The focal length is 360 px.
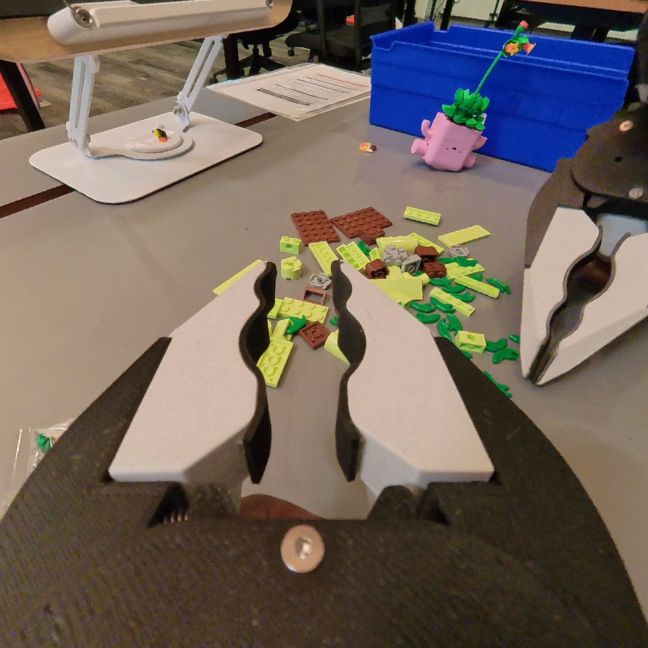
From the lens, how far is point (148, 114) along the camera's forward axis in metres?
0.481

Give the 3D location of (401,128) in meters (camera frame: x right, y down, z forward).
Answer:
(0.105, -0.273, 0.489)

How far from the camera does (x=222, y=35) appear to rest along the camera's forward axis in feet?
1.136

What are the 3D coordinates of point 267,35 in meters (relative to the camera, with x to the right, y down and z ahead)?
(-0.402, -2.022, 2.387)

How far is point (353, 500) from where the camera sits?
0.173 m

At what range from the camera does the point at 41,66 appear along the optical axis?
2772 mm

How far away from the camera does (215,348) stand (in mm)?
91

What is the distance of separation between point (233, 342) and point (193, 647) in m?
0.060

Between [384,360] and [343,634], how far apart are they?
0.054m

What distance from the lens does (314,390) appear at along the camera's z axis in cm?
20.9

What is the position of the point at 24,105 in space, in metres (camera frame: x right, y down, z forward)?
(-1.269, -0.928, 1.415)

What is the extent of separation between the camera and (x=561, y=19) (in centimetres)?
131.3

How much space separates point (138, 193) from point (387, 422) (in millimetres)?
353

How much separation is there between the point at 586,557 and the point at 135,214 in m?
0.359

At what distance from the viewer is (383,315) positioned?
0.345ft

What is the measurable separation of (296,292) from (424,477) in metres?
0.206

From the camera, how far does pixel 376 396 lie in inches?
3.16

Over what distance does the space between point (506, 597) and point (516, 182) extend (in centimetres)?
45.7
